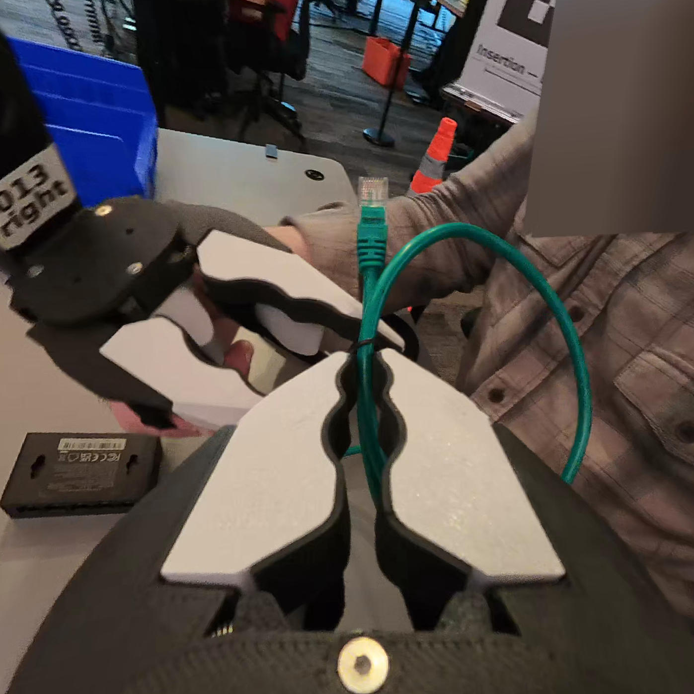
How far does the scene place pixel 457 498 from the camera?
72mm

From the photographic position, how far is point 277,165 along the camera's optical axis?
0.724m

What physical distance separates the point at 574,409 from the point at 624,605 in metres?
0.281

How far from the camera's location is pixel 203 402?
14.6 cm

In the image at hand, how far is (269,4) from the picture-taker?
2001mm

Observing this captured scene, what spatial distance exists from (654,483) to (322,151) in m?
2.835

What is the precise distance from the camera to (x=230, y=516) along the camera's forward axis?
0.070 m

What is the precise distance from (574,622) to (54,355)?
18.5 centimetres

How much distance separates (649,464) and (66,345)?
1.106ft

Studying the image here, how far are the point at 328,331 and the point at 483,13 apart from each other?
1.789 ft

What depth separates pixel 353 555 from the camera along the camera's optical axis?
0.293 metres

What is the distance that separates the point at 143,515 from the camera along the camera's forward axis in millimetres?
71

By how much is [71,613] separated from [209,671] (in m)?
0.026

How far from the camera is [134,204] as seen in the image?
0.197 m

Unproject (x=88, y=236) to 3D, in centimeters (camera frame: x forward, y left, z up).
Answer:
(18.8, 11.3, 4.6)

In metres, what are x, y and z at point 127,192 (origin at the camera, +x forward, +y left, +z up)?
(0.476, 0.240, 0.162)

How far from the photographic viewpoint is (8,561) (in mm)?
245

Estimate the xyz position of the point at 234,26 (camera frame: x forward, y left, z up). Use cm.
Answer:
(208.3, 51.7, 146.2)
